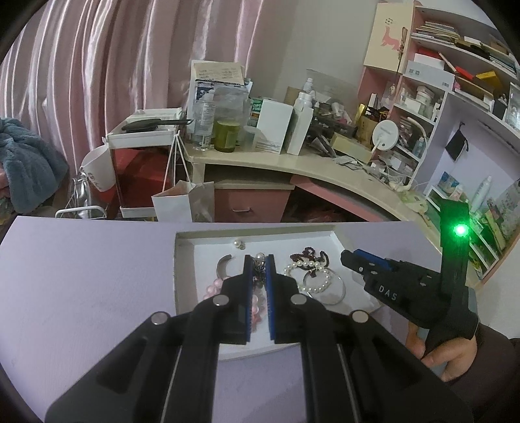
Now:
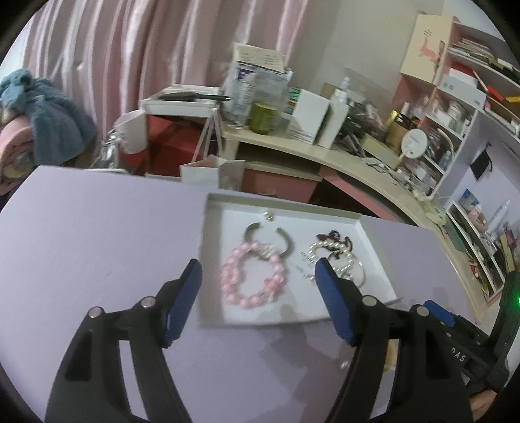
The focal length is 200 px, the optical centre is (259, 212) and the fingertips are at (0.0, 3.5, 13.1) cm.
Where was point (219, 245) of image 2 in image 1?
[194, 284]
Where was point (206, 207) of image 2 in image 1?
[176, 248]
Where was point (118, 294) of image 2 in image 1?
[106, 342]
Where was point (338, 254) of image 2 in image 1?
[314, 272]
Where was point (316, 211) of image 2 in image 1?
[288, 230]
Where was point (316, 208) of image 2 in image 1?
[287, 228]
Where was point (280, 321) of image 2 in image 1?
[260, 352]
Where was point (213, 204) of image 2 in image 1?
[183, 242]
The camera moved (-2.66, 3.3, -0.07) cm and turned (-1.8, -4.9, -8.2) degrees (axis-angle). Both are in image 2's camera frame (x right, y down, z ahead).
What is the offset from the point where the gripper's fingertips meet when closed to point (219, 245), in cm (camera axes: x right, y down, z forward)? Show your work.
Match in image 1: (194, 284)
Lens distortion: too large to triangulate
Depth ≈ 25.9 cm
Right of the camera = (x − centre x) × depth ÷ focal length = (219 − 259) × 25.9 ÷ 200 = -5.2 cm
Down from the camera = (y − centre y) × depth ÷ focal length = (245 − 212) × 25.9 ÷ 200 = 4.3 cm
Offset = (right, down, depth) − fingertips = (-5.2, 4.3, 25.9) − (0.0, 3.5, 13.1) = (-5.2, 0.8, 12.8) cm
Between the fingers? no
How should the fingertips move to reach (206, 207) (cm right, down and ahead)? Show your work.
Match in image 1: (176, 248)
Lens distortion: too large to triangulate
Depth ≈ 27.8 cm
Right of the camera ≈ -7.6 cm
Down from the camera ≈ -0.7 cm
Offset = (right, down, depth) − fingertips = (-7.6, -0.7, 27.8) − (0.0, 3.5, 13.1) = (-7.6, -4.2, 14.7) cm
Between the fingers? no
